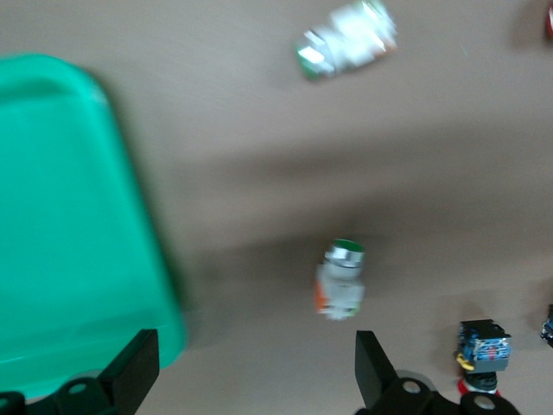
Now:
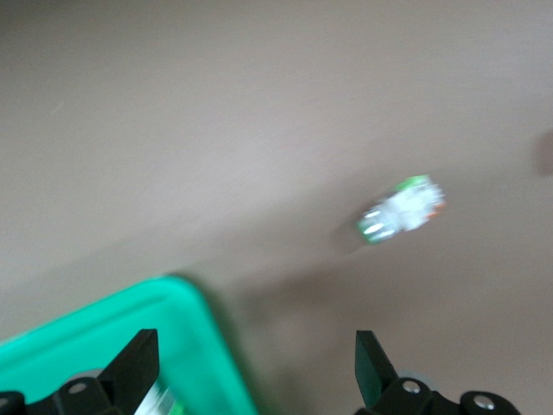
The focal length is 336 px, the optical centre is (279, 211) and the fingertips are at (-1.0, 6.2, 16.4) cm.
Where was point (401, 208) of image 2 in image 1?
[348, 35]
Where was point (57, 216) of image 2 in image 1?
out of view
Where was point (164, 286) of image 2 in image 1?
[61, 71]
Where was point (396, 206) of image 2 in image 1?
[343, 31]
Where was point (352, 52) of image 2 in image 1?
out of view
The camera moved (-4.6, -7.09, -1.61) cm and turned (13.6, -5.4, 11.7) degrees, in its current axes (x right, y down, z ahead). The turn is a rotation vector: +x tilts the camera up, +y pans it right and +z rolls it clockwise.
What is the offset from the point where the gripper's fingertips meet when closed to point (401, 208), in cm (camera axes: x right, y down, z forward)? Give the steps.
In image 1: (348, 35)
Lens distortion: small
Corrected for the turn = (348, 35) rotated by (-13.6, 5.4, -11.7) degrees = (347, 112)
Disparity in y = 112 - 208 = -96 px
Pixels from centre = 112 - 211 = -99 px
Depth = (focal length × move down - pixels from centre × move ahead) / disparity = (336 × (-7.09) - (-99) × (-1.61)) / (-96) = (-2382.24 - 159.39) / (-96) = -2541.63 / (-96) = 26.5 cm
Right of the camera = (x - centre x) × depth / focal length = (401 - 279) × 26.5 / 336 = 9.6 cm
Down from the camera = (y - centre y) × depth / focal length = (208 - 211) × 26.5 / 336 = -0.2 cm
From the fingertips = (right, down, depth) - fingertips = (9.6, -0.2, 26.5) - (-1.0, 6.2, 16.4) = (10.6, -6.4, 10.1) cm
Would the fingertips close on that exact spot? no
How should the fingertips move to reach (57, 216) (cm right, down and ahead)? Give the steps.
In image 1: out of view, so can't triangulate
Depth by eye ≈ 28.5 cm
Right of the camera ≈ -19.0 cm
Down from the camera ≈ 0.5 cm
From the fingertips = (right, down, depth) - fingertips = (-19.0, 0.5, 28.5) - (-1.0, 6.2, 16.4) = (-18.0, -5.7, 12.1) cm
Would the fingertips close on that exact spot? no
